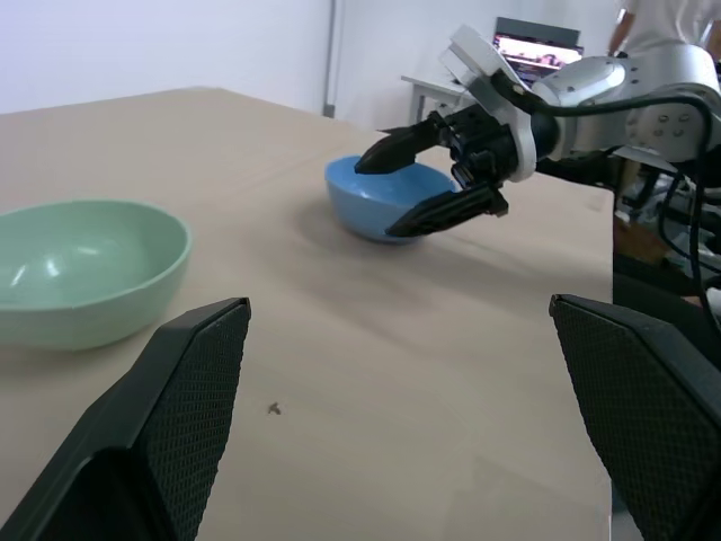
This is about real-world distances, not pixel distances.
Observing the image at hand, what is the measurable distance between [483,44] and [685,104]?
0.16 meters

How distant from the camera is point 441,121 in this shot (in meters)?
0.36

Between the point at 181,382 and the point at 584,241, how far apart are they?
20.27 inches

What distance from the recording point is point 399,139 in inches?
15.02

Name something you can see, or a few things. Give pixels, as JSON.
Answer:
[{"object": "person", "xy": [665, 17]}, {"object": "monitor", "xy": [539, 51]}]

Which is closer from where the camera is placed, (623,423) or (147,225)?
(623,423)

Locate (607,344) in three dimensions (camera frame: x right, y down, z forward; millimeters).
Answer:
(45, 13, 80)

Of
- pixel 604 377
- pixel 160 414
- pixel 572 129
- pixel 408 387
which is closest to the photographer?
pixel 160 414

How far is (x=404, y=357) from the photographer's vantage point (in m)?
0.30

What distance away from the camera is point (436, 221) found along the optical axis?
1.097 ft

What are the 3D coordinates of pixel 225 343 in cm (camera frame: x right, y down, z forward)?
(-2.6, 1.4, 8.7)

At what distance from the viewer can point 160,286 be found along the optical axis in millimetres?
264

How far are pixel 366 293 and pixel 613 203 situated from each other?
0.47 m

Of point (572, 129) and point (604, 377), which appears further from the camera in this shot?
point (572, 129)

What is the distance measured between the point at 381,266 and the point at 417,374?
0.427 feet

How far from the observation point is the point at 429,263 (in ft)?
1.34

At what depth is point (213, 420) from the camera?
78mm

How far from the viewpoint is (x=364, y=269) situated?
388mm
